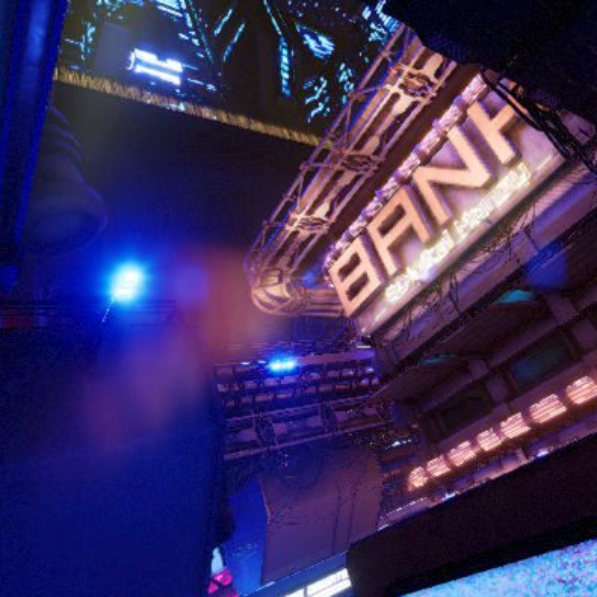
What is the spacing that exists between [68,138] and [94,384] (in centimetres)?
747

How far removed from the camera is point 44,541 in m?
10.1

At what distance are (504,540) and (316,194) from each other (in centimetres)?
2500

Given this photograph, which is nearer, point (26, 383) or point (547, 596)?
point (547, 596)

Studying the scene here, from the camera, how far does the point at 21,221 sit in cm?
727

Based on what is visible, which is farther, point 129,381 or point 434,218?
point 434,218

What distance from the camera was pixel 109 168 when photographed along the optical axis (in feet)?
253

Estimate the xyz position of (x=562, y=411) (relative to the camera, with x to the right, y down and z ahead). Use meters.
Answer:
(10.47, 4.44, 18.07)

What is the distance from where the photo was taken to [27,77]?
18.2ft

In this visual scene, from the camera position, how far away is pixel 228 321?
265 feet

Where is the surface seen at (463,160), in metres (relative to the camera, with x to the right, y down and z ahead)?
(7.46, -6.20, 20.61)

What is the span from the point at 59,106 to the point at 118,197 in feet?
50.9

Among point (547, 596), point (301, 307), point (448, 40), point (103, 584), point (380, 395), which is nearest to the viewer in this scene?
point (547, 596)

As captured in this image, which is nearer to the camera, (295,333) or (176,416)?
(176,416)

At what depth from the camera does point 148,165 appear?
79065mm

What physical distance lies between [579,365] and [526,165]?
8338 mm

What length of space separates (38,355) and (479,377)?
17.8 metres

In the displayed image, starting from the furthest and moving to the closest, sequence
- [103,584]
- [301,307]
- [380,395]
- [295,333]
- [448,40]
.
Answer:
[295,333] → [301,307] → [380,395] → [103,584] → [448,40]

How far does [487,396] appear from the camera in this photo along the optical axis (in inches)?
871

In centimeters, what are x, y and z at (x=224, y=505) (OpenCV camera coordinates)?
(-187, 553, 1369)

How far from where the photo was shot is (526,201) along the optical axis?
19216mm

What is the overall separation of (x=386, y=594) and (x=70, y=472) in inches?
352

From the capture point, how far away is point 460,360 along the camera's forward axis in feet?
72.8
